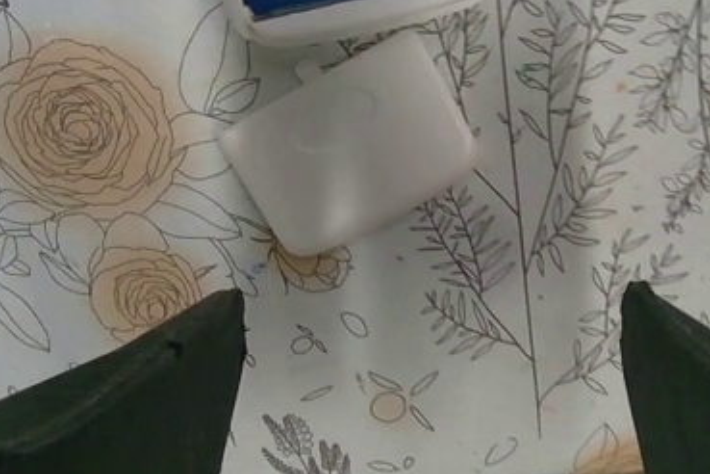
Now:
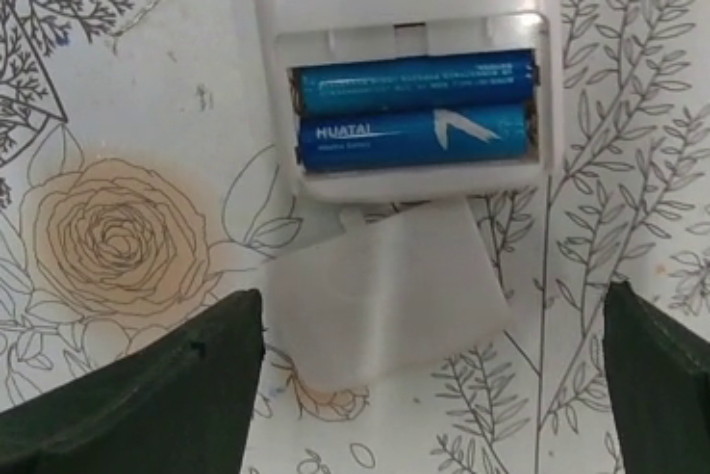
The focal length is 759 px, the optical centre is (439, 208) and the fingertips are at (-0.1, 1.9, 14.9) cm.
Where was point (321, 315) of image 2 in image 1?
[292, 177]
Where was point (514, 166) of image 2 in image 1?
out of view
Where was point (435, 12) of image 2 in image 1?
out of view
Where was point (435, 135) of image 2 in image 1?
out of view
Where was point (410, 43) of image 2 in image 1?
out of view
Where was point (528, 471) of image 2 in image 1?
[520, 319]
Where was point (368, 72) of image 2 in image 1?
out of view
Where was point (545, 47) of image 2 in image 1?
out of view
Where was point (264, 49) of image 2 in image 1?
out of view
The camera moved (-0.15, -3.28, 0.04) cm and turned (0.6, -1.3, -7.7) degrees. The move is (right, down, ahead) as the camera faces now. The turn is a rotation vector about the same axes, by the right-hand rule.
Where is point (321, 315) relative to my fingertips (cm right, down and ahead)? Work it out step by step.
Match in image 1: (292, 177)
Lens distortion: small
Without the rotation = (292, 177) rotated by (-0.6, 1.3, 7.7) degrees = (315, 167)
Shift in y = 167 − 315 = -148 px
Pixels from centre = 167 − 208 = -41 px
Depth = (focal length × move down − pixels from centre × move ahead) ÷ shift = (759 × (-3.28) − (-41) × 0.04) ÷ (-148) = (-2489.52 − (-1.64)) ÷ (-148) = -2487.88 ÷ (-148) = 16.8 cm
Right of the camera = (x − centre x) × depth ÷ focal length = (321 − 439) × 16.8 ÷ 759 = -2.6 cm
Down from the camera = (y − centre y) × depth ÷ focal length = (315 − 208) × 16.8 ÷ 759 = 2.4 cm
From the fingertips = (right, down, depth) − fingertips = (-2.6, 2.4, 16.8) − (-0.1, 1.9, 14.9) = (-2.5, 0.5, 1.9) cm
Between the fingers? maybe
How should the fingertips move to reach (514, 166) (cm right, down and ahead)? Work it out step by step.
Match in image 1: out of view, so can't triangulate
Depth by eye ≈ 14.4 cm
Right of the camera = (x − centre x) × depth ÷ focal length = (514 − 439) × 14.4 ÷ 759 = 1.4 cm
Down from the camera = (y − centre y) × depth ÷ focal length = (166 − 208) × 14.4 ÷ 759 = -0.8 cm
From the fingertips = (right, down, depth) − fingertips = (1.4, -0.8, 14.4) − (-0.1, 1.9, 14.9) = (1.5, -2.7, -0.5) cm
Between the fingers? no
